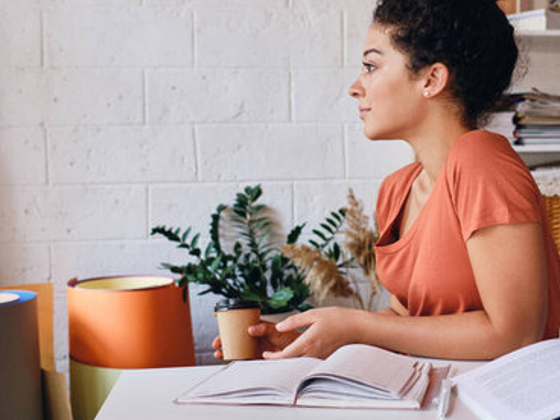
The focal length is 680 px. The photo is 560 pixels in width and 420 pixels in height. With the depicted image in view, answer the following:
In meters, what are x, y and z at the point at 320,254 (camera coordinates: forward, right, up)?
(2.21, 0.13, -0.15)

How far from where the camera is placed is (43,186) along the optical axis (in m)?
2.52

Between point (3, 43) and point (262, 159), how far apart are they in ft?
3.23

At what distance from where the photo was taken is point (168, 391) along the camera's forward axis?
0.97m

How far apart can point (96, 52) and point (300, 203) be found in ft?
2.98

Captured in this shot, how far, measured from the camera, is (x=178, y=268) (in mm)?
2239

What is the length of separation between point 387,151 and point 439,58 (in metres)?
1.21

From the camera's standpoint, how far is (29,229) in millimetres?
2522

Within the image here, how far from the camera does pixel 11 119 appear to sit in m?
2.50

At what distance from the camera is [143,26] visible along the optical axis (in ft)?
8.22

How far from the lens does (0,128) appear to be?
2499 mm

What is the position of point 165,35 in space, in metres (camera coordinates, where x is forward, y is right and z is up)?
(2.51, -0.41, 0.63)

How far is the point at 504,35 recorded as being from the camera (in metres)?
1.39

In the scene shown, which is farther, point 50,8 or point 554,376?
point 50,8

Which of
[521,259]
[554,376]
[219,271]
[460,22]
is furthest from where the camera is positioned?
[219,271]

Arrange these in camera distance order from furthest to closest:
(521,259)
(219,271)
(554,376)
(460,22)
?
(219,271), (460,22), (521,259), (554,376)

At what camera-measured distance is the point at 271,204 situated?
255 cm

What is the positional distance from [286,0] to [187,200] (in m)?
0.82

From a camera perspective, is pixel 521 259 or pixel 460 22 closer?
pixel 521 259

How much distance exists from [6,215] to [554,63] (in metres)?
2.13

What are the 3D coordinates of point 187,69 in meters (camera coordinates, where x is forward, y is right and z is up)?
(2.52, -0.33, 0.51)

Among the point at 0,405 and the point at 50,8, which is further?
the point at 50,8

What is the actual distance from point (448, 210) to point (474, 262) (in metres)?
0.12
